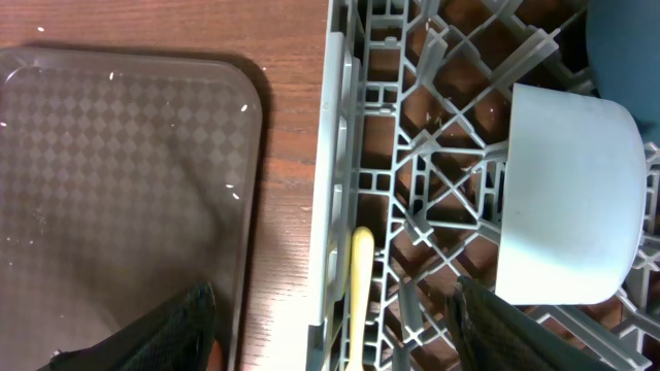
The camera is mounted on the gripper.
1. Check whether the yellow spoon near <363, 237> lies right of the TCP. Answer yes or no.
Yes
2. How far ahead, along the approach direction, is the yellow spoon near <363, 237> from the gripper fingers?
13.4 centimetres
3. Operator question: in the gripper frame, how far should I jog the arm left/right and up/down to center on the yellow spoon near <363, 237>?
Right by 2.6 centimetres; down by 6.6 centimetres
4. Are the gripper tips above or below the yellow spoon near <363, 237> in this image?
Below
